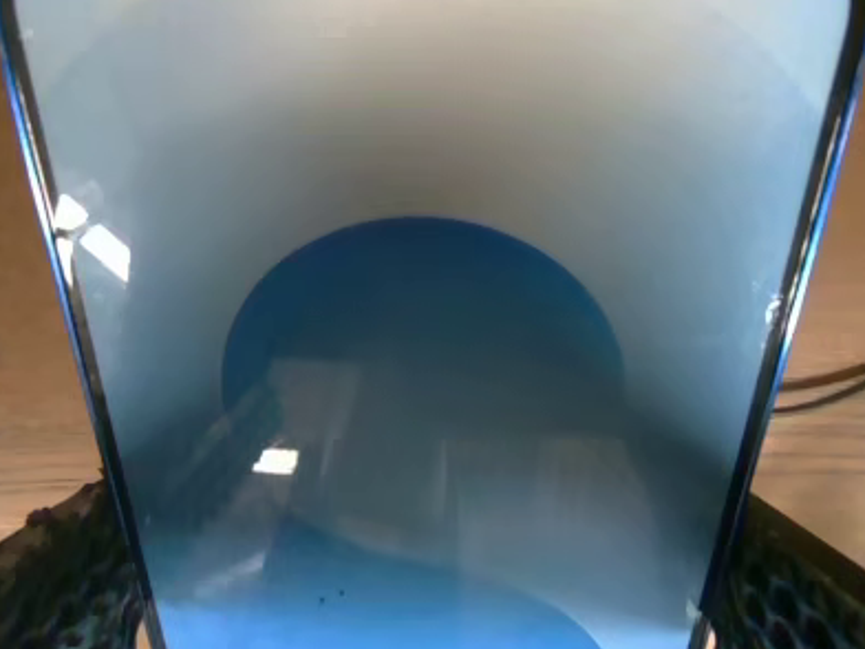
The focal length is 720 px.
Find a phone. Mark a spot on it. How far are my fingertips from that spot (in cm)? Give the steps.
Where the fingertips would meet: at (432, 526), depth ≈ 9.5 cm
Phone: at (431, 124), depth ≈ 7.0 cm
Forward = object depth − fingertip depth = 7.0 − 9.5 = -2.5 cm
Right of the fingertips ≈ 0.0 cm
Down from the fingertips ≈ -4.8 cm
Straight-line distance = √(forward² + right² + down²) = √((-2.5)² + 0.0² + (-4.8)²) = 5.4 cm
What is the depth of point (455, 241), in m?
0.075
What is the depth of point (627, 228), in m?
0.073
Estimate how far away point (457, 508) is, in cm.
9.0
